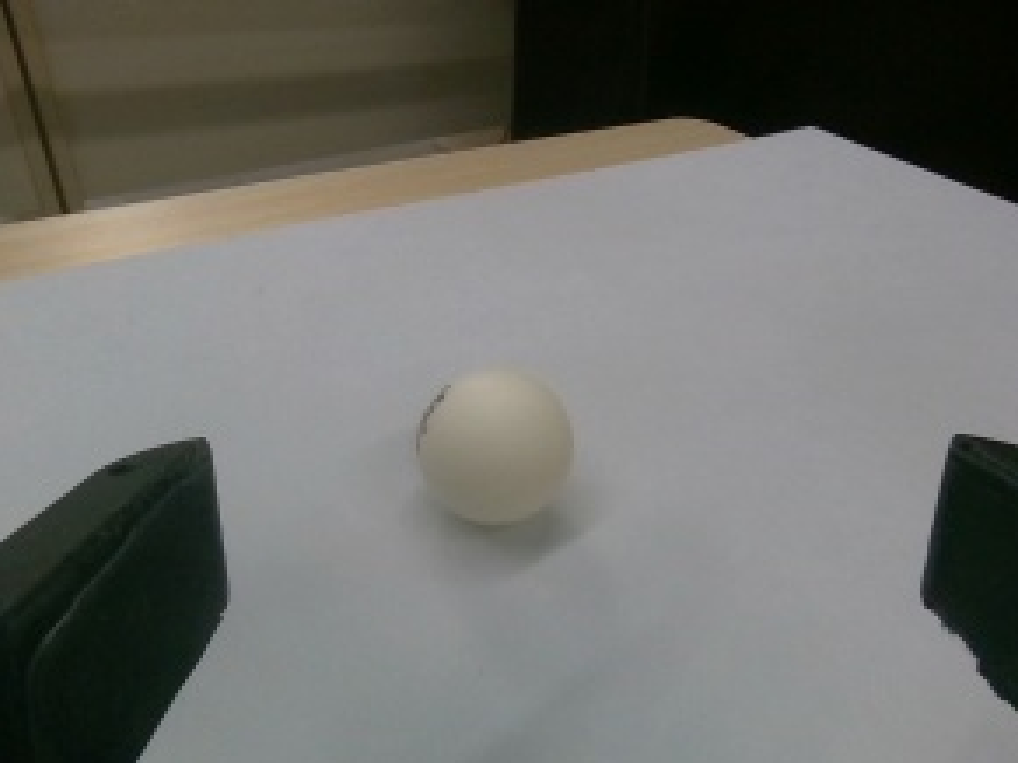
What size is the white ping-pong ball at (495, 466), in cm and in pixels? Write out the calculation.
Physical size ≈ 3.8 cm
Edges: (495, 369), (495, 523)
Size in the image = 523 - 369 = 154 px
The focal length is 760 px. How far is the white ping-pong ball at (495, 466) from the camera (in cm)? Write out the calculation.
Depth = focal length × physical size / size in the image = 760 × 3.8 / 154 = 18.8 cm
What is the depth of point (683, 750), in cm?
15.7
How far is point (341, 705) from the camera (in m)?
0.158
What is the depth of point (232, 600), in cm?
17.7
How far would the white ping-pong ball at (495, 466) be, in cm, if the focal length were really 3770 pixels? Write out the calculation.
Depth = focal length × physical size / size in the image = 3770 × 3.8 / 154 = 93.0 cm
